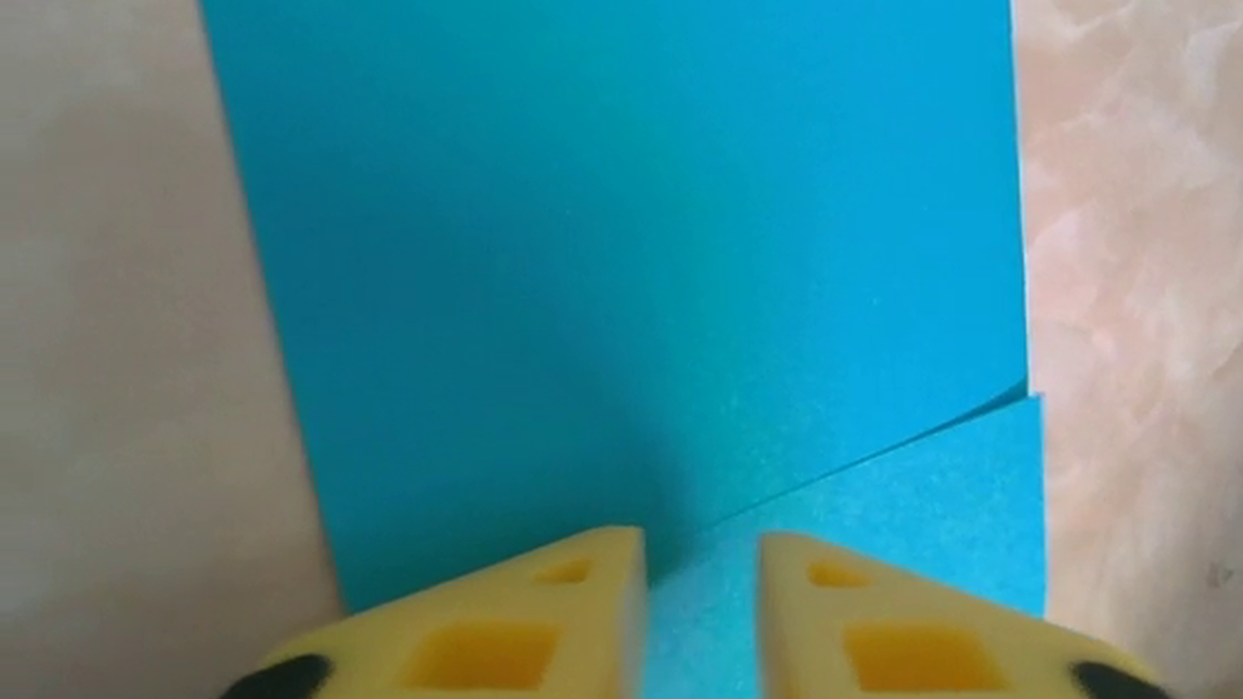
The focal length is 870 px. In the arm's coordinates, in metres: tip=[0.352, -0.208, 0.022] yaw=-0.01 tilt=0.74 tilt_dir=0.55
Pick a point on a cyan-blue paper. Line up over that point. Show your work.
Cyan-blue paper: pixel (607, 14)
Where the gripper would land: (663, 548)
Gap right in the picture ≈ -0.008 m
Gap up in the picture ≈ 0.058 m
Picture right, in the arm's axes = (cos(yaw), sin(yaw)) = (cos(-0.01), sin(-0.01)) = (1.000, -0.010)
Picture up, in the arm's axes = (-sin(yaw), cos(yaw)) = (0.010, 1.000)
Move = gap right × picture right + gap up × picture up = -0.008 × (1.000, -0.010) + 0.058 × (0.010, 1.000) = (-0.007, 0.058) m
Target = tip + move = (0.352, -0.208) + (-0.007, 0.058) = (0.345, -0.150) m
Distance to move = √((-0.007)² + 0.058²) = 0.058 m
Lined up before moving (within 0.02 m)? 0.058 ≥ 0.02, so no
